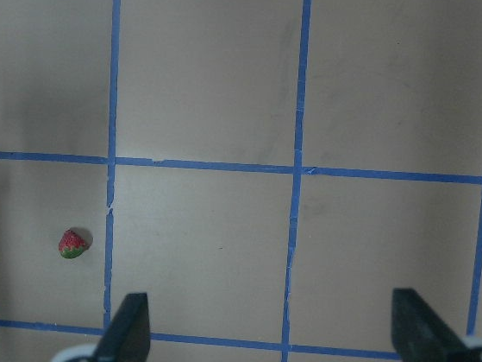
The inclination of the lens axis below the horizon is 81°.
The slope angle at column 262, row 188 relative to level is 0°.
